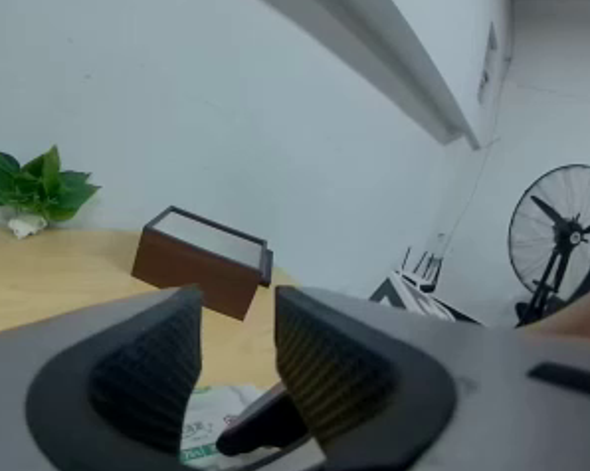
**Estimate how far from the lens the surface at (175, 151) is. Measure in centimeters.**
Depth: 58.6 centimeters.

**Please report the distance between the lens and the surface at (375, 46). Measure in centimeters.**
Somewhere near 94.5 centimeters.

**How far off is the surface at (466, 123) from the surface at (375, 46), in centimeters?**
Roughly 119.0 centimeters.

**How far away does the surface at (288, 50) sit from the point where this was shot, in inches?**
That's 26.4 inches.

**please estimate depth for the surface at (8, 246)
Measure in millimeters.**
Its depth is about 366 millimeters.

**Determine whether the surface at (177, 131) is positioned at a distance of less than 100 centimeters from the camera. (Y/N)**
Y

